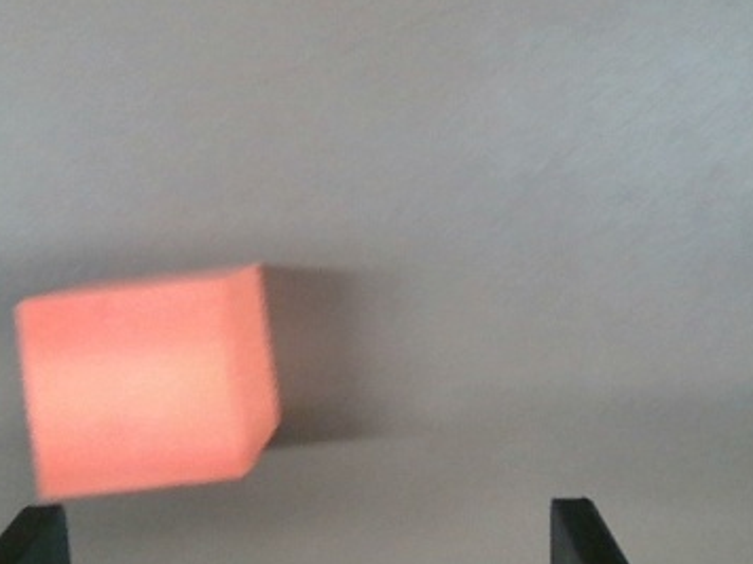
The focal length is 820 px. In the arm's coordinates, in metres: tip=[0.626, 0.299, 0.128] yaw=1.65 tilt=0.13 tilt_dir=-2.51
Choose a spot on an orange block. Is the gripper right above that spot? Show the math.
Orange block: pixel (147, 374)
Spot straight below the gripper: (359, 380)
Offset right in the image ≈ -0.057 m
Offset up in the image ≈ 0.014 m
Image right, in the arm's axes = (cos(yaw), sin(yaw)) = (cos(1.65), sin(1.65)) = (-0.079, 0.997)
Image up, in the arm's axes = (-sin(yaw), cos(yaw)) = (-0.997, -0.079)
Move = offset right · image right + offset up · image up = -0.057 · (-0.079, 0.997) + 0.014 · (-0.997, -0.079) = (-0.009, -0.058) m
New position = tip + move = (0.626, 0.299) + (-0.009, -0.058) = (0.617, 0.241) m
Length of the move = √((-0.009)² + (-0.058)²) = 0.059 m
Lined up (within 0.02 m)? 0.059 ≥ 0.02, so no
